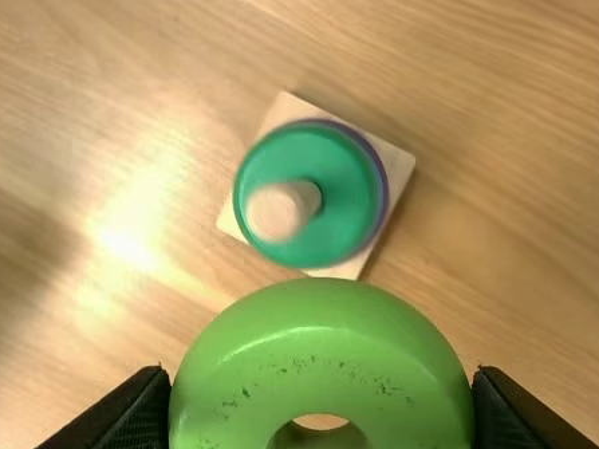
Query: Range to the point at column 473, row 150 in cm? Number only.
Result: 29.1
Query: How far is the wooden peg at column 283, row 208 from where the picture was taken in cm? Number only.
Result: 11.6
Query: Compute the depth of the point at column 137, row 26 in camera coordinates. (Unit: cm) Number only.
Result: 30.0
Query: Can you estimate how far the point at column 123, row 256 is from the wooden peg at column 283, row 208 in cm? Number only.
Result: 22.5
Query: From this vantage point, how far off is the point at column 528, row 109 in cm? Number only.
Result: 28.6
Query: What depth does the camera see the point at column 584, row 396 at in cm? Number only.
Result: 30.1
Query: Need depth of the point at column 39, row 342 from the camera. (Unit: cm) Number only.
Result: 32.6
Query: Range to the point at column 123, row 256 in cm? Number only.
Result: 31.6
